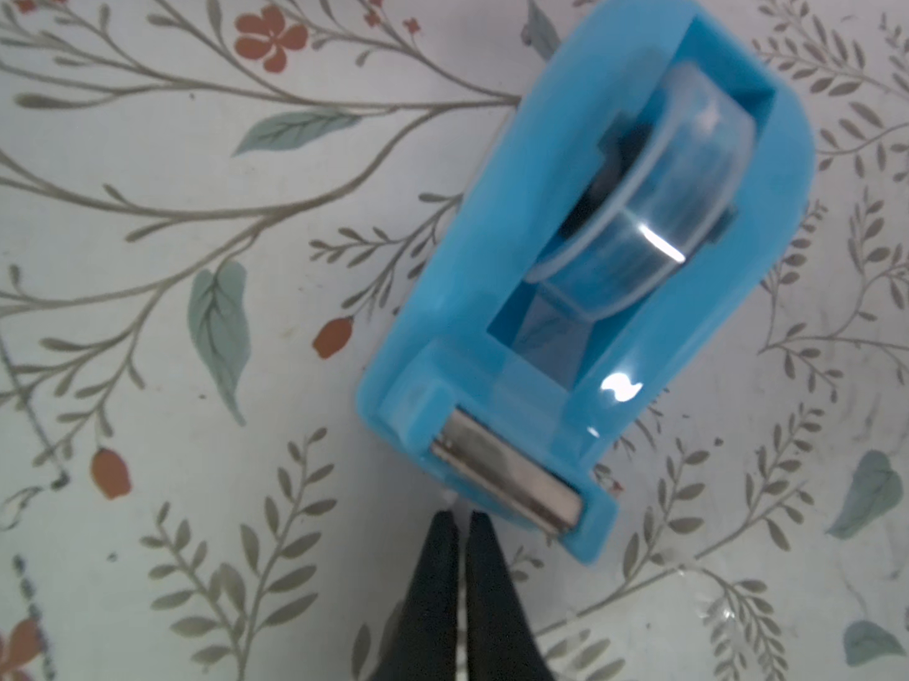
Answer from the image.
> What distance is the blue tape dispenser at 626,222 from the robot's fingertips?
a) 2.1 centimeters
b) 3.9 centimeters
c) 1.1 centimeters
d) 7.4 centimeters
d
